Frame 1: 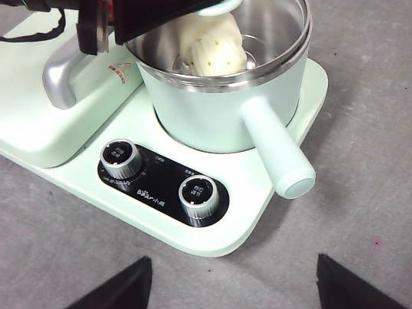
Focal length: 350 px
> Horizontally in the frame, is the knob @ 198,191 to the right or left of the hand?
left
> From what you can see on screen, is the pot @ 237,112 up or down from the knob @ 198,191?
up
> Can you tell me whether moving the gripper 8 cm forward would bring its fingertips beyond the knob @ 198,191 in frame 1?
no
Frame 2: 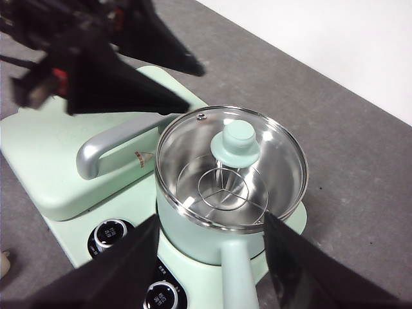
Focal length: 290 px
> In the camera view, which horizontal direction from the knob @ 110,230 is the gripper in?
right
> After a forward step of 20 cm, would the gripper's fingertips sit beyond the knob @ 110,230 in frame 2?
yes
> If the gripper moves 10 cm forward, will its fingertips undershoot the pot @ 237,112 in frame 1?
yes
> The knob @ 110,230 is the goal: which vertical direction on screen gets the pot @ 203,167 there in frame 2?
down
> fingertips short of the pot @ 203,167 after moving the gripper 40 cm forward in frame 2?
no
